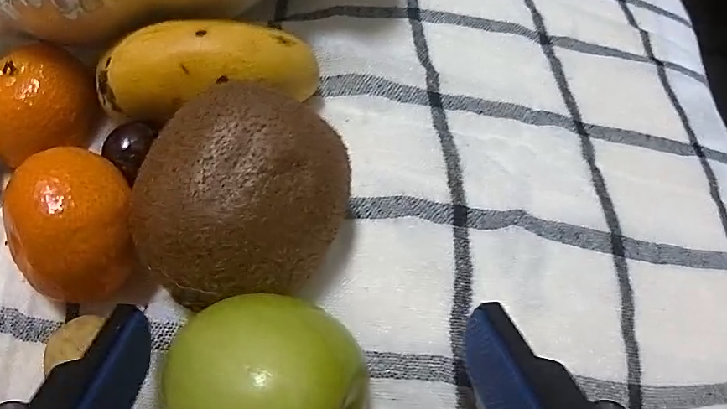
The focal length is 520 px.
* **proximity winner the brown kiwi vs the apple:** the apple
* **width (the brown kiwi):** 0.054 m
